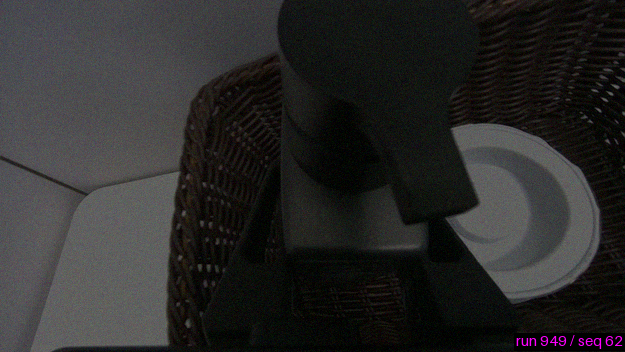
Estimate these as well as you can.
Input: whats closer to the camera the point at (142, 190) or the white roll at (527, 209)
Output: The nearer one is the white roll at (527, 209).
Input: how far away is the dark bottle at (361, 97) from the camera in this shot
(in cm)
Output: I'd say 5.1 centimetres.
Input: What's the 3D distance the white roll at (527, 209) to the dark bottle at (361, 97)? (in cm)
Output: About 18.2 centimetres apart.
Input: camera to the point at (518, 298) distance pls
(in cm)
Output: I'd estimate 17.1 centimetres.
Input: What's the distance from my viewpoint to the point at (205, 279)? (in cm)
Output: The camera is 16.3 centimetres from the point at (205, 279).
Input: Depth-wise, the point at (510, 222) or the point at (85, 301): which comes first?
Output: The point at (510, 222) sits closer.
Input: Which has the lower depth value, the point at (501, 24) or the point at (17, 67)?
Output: It looks like the point at (501, 24) is nearer.
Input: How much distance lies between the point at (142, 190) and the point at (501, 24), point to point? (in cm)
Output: ~34.7 centimetres
